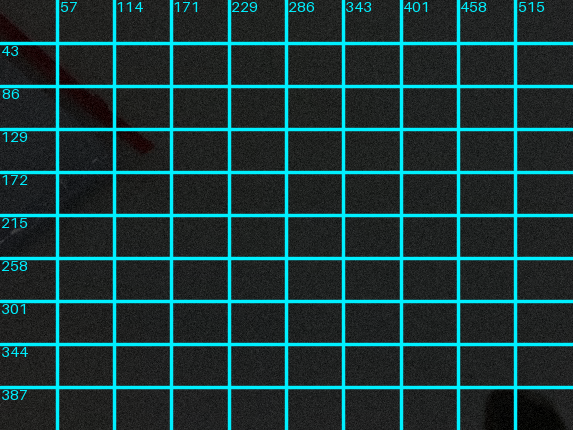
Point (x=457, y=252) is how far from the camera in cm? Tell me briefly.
Looks like 52.5 cm.
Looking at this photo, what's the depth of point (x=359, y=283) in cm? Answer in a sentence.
The camera is 51.5 cm from point (x=359, y=283).
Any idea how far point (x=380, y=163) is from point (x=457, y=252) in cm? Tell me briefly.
Around 7.2 cm.
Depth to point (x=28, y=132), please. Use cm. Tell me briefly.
Close to 56.2 cm.
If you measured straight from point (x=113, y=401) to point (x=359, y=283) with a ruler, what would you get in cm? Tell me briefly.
roughly 14.4 cm
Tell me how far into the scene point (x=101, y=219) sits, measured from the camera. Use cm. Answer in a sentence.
It's roughly 53.5 cm from the lens.
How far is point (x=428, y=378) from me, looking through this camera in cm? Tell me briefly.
48.8 cm or so.
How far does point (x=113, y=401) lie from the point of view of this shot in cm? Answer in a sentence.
The depth is 48.3 cm.
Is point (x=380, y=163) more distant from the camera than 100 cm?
No
